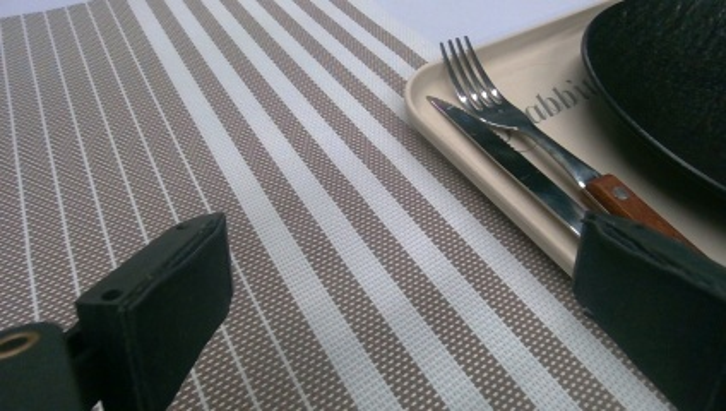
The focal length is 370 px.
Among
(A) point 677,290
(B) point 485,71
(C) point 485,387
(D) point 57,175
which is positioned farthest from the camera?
(B) point 485,71

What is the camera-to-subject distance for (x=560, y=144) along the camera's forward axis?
0.180 m

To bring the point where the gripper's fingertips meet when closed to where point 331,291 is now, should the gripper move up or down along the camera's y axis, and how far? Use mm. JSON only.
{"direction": "down", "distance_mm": 24}

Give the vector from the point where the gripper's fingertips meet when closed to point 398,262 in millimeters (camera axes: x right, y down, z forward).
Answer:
(3, 14, 28)

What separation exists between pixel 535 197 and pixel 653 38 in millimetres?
149

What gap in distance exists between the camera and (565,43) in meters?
0.236

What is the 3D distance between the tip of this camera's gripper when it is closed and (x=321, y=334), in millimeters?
44

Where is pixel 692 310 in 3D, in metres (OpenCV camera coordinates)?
(0.056, 0.018, 0.063)

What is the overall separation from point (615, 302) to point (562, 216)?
0.242 feet

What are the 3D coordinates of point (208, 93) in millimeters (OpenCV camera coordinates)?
(-85, -61, 202)

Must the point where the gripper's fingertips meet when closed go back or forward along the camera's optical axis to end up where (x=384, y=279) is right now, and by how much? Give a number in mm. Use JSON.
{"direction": "forward", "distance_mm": 24}

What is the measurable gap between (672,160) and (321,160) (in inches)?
5.82

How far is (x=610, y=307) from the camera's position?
0.263 feet

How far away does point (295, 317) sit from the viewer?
0.128 meters

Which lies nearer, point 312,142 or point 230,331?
point 230,331

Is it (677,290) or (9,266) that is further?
(9,266)

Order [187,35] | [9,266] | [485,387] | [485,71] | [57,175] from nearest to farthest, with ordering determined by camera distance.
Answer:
[485,387]
[9,266]
[57,175]
[485,71]
[187,35]

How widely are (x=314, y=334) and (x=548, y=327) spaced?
80 millimetres

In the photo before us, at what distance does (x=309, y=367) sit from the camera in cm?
11.8

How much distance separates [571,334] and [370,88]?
6.00 inches

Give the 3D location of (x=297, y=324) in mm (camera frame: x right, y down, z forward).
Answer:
(-23, 40, 127)

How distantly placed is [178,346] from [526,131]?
169 mm

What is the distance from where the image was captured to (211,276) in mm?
79

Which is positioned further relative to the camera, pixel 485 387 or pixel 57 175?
pixel 57 175

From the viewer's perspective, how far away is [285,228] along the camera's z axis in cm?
15.0

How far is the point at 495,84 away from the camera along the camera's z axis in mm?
209

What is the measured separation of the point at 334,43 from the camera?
23.6 cm
